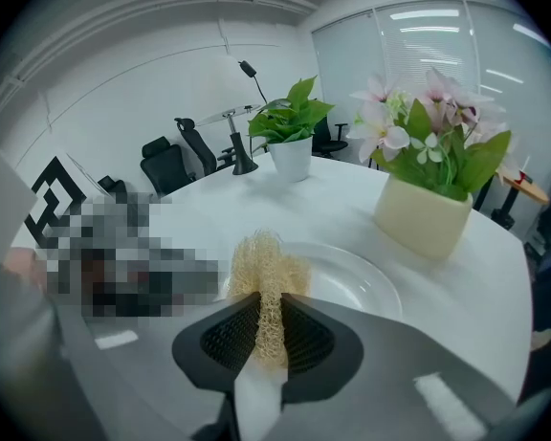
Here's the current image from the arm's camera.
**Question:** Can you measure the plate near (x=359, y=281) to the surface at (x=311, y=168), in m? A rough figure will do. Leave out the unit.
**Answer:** 0.34

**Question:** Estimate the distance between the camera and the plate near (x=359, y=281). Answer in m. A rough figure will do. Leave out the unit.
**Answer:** 0.12

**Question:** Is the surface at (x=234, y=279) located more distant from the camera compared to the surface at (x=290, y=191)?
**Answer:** Nope.

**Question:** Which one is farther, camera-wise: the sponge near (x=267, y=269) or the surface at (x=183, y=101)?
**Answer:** surface at (x=183, y=101)

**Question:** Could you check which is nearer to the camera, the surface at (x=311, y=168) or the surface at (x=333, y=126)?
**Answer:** surface at (x=311, y=168)

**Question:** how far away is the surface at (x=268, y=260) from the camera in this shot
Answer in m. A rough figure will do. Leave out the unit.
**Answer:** 0.11

